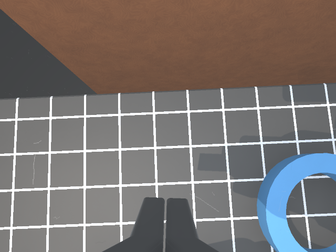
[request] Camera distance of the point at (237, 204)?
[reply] ~0.244 meters.
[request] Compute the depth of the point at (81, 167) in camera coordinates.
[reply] ~0.252 meters.
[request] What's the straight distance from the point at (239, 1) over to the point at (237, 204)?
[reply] ~0.359 meters.
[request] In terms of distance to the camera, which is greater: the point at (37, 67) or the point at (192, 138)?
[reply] The point at (37, 67).
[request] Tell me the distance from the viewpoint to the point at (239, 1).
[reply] ~0.428 meters.
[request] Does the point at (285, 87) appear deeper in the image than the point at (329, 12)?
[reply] No.
